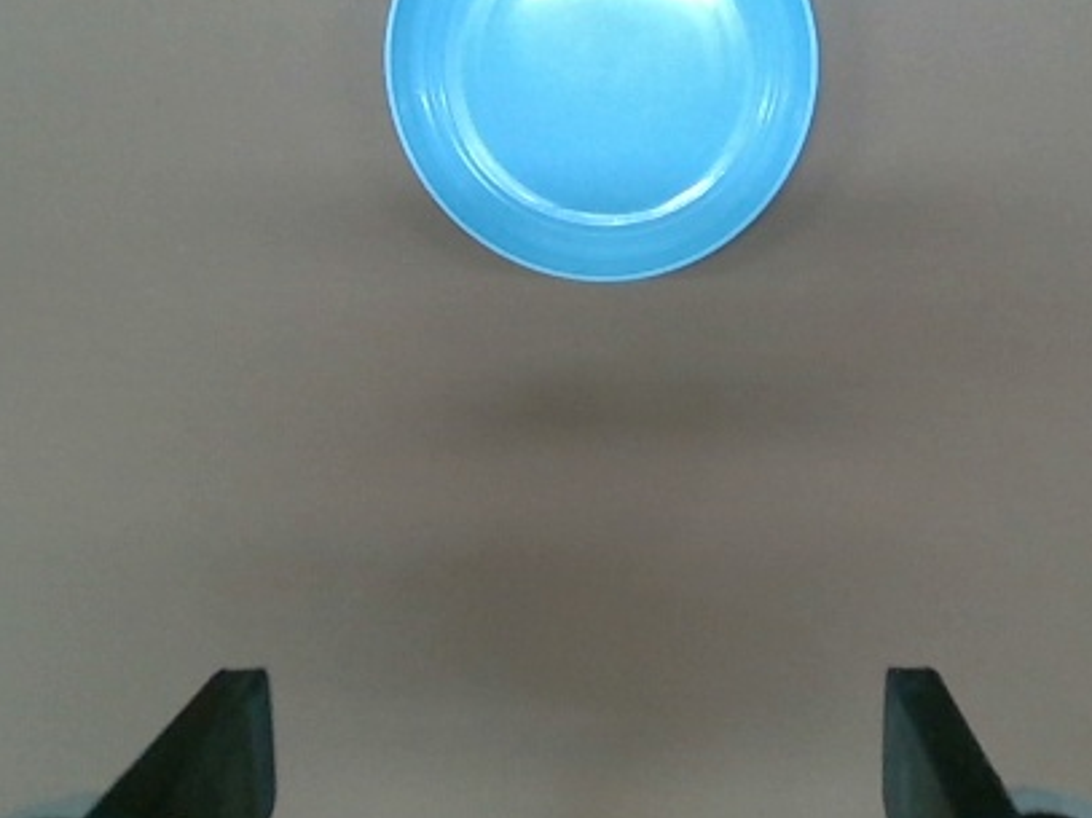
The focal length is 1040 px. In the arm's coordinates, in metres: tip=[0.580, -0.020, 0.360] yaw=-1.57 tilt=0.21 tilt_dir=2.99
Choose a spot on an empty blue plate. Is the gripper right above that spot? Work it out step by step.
Empty blue plate: at (599, 63)
Going straight down, the gripper lands at: (647, 212)
Error right in the image ≈ -0.022 m
Error up in the image ≈ 0.071 m
Image right, in the arm's axes = (cos(yaw), sin(yaw)) = (cos(-1.57), sin(-1.57)) = (0.001, -1.000)
Image up, in the arm's axes = (-sin(yaw), cos(yaw)) = (1.000, 0.001)
Move = error right * image right + error up * image up = -0.022 * (0.001, -1.000) + 0.071 * (1.000, 0.001) = (0.071, 0.022) m
Target = tip + move = (0.580, -0.020) + (0.071, 0.022) = (0.651, 0.002) m
Length of the move = sqrt(0.071^2 + 0.022^2) = 0.074 m
Lined up (within 0.02 m)? 0.074 >= 0.02, so no
